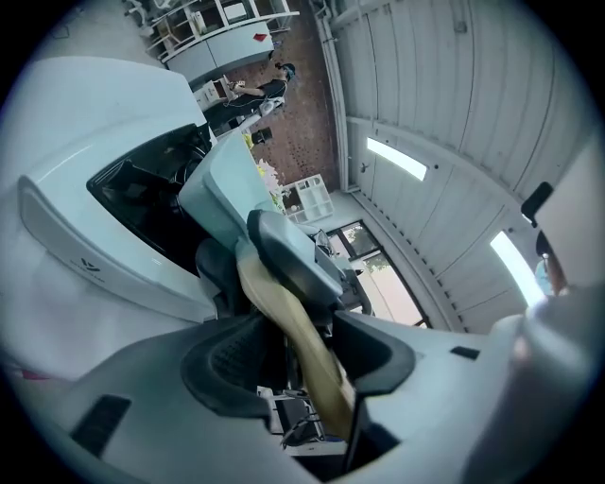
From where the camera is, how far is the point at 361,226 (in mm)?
3504

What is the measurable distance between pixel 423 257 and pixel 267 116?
158.67 inches

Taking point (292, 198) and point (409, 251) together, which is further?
point (292, 198)

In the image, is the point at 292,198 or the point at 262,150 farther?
the point at 292,198

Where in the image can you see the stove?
(142, 198)

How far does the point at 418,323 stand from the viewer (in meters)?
2.01

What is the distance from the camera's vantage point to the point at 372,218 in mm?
3272

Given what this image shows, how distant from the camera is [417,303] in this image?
86.79 inches

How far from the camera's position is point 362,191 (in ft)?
11.75

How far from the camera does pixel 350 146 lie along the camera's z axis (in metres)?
3.08

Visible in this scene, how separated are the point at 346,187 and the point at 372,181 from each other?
30.46 inches

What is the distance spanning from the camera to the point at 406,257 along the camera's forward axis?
8.093 feet

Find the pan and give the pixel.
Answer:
(233, 188)

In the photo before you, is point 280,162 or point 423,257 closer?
point 423,257

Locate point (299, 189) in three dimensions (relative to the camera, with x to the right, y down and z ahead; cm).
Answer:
(-6.1, -126.1, 327.4)

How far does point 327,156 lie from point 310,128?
822mm

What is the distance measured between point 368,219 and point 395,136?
6.360 feet

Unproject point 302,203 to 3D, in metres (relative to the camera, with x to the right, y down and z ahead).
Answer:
(0.006, -0.928, 3.342)

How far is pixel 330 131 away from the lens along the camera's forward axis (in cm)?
272.6
